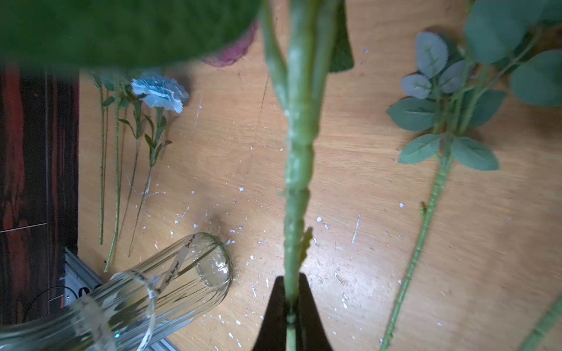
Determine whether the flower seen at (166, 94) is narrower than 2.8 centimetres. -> No
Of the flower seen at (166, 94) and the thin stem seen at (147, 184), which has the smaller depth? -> flower
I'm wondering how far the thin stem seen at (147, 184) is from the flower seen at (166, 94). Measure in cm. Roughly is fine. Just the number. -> 19
